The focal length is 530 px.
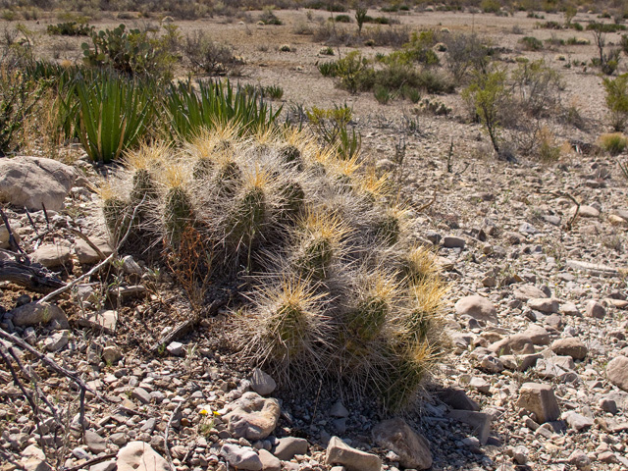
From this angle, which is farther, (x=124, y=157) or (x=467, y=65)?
(x=467, y=65)

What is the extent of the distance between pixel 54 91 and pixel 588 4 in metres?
50.9

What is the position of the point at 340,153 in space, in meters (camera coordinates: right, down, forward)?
(0.30, -0.91, 5.91)

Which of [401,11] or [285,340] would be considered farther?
[401,11]

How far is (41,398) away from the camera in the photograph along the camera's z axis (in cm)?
203

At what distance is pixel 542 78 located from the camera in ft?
45.5

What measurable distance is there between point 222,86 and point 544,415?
4.05 m

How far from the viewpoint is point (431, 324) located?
3.01 meters

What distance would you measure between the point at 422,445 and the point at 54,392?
1.76 metres

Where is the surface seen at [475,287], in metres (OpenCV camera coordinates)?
(1.43, 0.46, 4.71)

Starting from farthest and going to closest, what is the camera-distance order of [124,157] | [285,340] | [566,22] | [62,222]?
[566,22]
[124,157]
[62,222]
[285,340]

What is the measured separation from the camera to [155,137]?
5.33 metres

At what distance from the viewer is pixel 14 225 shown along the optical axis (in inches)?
139

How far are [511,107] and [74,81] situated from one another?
813 centimetres

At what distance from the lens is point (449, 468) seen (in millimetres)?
2672

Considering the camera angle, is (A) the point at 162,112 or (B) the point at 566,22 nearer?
(A) the point at 162,112

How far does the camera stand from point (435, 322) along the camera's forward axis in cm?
303

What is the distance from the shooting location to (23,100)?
5.09 metres

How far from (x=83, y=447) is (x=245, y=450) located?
0.63 metres

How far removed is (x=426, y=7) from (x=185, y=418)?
44361 millimetres

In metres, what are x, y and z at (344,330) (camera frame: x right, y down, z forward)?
(0.17, 0.51, 2.86)

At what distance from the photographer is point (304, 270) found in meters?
2.90

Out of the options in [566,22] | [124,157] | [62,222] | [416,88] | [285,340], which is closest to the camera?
[285,340]
